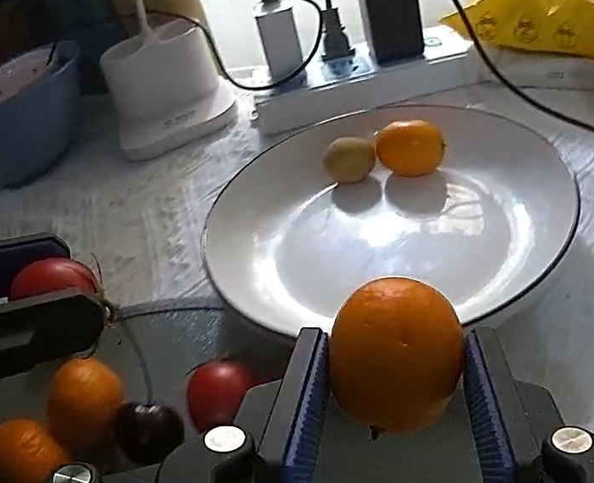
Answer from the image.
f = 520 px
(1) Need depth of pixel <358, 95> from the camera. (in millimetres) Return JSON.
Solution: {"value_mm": 361}
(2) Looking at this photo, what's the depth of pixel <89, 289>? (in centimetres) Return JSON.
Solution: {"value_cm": 14.9}
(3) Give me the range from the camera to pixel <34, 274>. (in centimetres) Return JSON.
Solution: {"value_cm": 14.7}
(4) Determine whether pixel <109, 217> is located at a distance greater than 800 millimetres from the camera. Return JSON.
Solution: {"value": false}
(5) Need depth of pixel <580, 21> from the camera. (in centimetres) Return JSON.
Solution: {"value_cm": 28.7}
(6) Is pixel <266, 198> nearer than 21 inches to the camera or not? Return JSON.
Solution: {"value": true}
